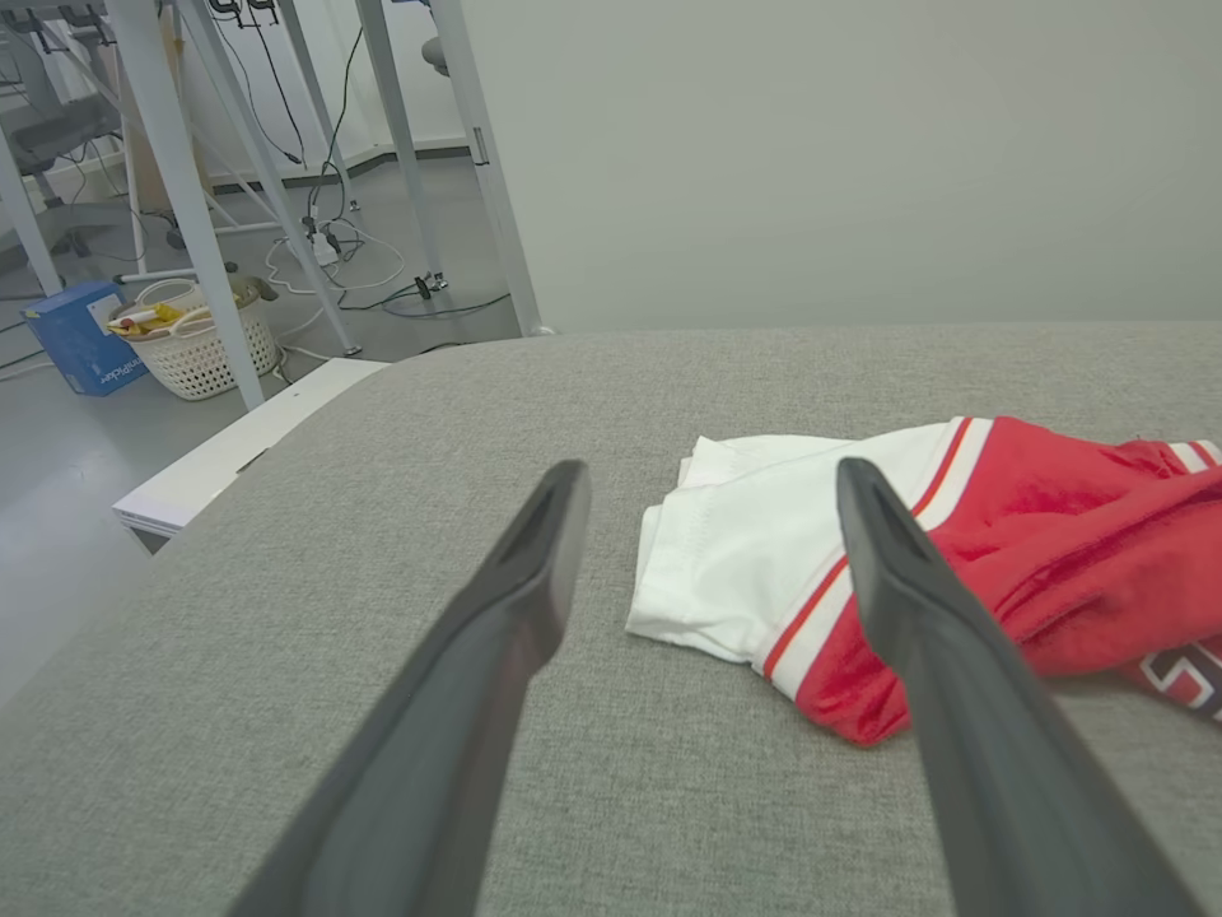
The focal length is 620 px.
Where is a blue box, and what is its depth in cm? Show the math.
Position in the image: (92, 354)
Edge pixels: (65, 289), (113, 390)
Apparent size = √((113 − 65)² + (390 − 289)²) = 112 px
Actual size ≈ 20.5 cm
Distance = focal length × actual size / apparent size = 620 × 20.5 / 112 = 113.5 cm
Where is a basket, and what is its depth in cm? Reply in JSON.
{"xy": [182, 352], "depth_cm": 105.8}
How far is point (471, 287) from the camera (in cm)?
147.6
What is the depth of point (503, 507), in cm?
27.4
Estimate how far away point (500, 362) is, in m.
0.409
